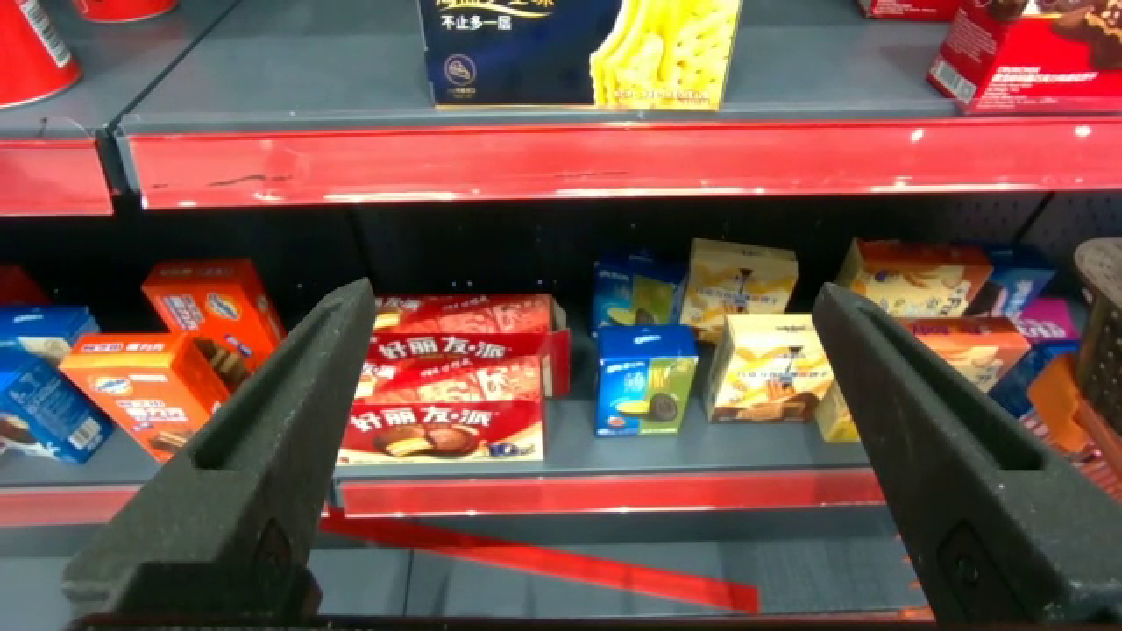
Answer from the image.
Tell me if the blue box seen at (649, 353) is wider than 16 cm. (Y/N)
N.
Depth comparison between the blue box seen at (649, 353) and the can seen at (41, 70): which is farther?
The blue box.
